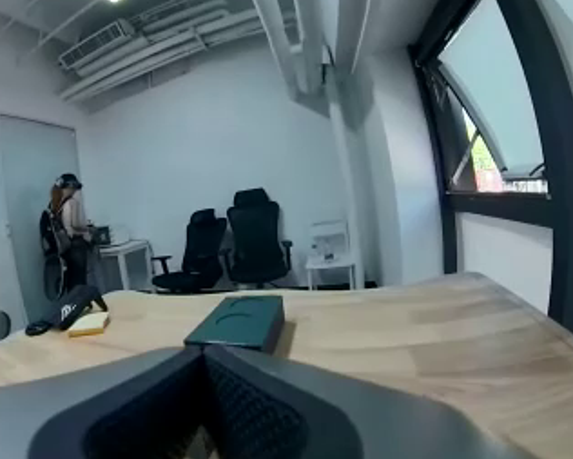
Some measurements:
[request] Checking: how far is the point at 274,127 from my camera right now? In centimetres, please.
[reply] ~276.4 centimetres
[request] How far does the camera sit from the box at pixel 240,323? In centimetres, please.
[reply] ~54.4 centimetres
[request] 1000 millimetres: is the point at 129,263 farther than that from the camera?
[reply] yes
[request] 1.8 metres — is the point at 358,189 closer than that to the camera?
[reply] no
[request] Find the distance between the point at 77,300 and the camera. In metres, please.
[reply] ~0.708 metres
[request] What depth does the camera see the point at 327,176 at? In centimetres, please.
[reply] ~278.5 centimetres
